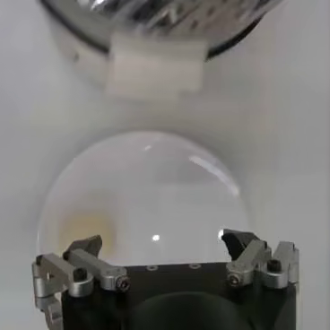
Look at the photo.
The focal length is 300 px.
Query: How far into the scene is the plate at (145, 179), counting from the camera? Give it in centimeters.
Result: 46.4 cm
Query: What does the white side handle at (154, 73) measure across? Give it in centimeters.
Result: 5.5 cm
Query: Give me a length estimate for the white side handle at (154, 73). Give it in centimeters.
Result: 9.2 cm
